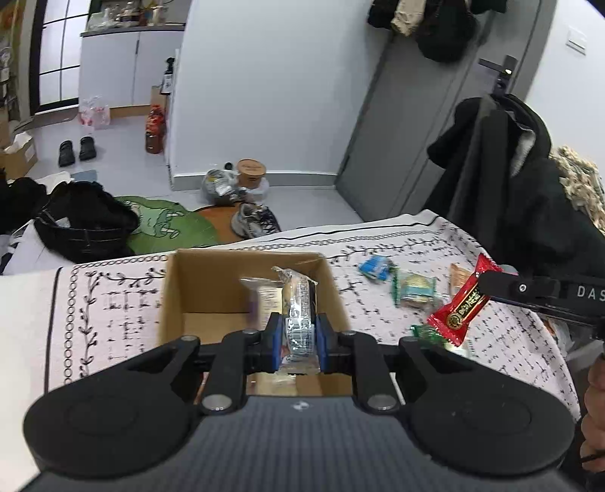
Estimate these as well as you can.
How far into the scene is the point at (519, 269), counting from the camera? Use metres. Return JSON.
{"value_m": 0.475}
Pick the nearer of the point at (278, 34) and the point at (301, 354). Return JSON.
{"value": "point at (301, 354)"}
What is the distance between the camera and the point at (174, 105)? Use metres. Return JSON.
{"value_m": 0.997}
